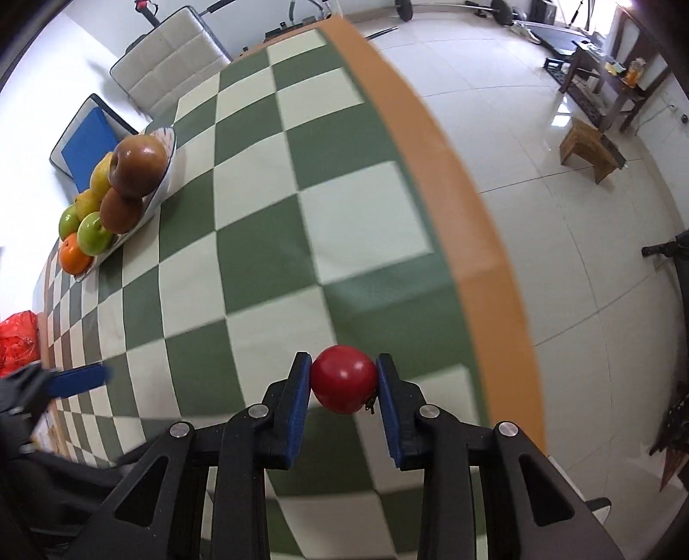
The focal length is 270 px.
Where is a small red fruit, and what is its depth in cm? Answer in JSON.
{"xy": [343, 374], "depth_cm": 10.6}
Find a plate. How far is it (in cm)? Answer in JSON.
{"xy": [166, 135], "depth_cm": 22.2}
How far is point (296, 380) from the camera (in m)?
0.093
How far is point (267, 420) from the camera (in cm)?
7.2
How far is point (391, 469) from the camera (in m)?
0.143
